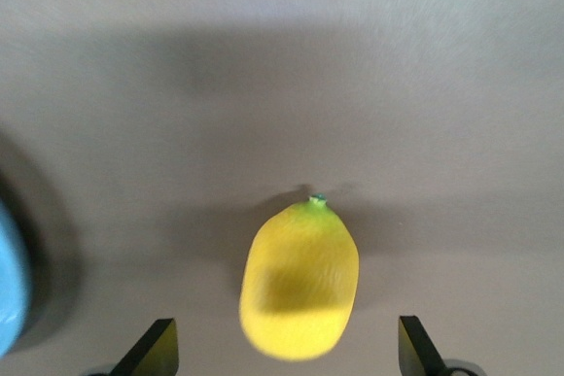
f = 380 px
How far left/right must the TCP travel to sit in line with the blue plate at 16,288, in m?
Around 0.163 metres left.
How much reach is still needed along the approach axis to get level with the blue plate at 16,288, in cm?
Looks like 5.6 centimetres.
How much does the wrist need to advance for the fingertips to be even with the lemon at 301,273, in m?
The lemon at 301,273 is 0.019 metres ahead.
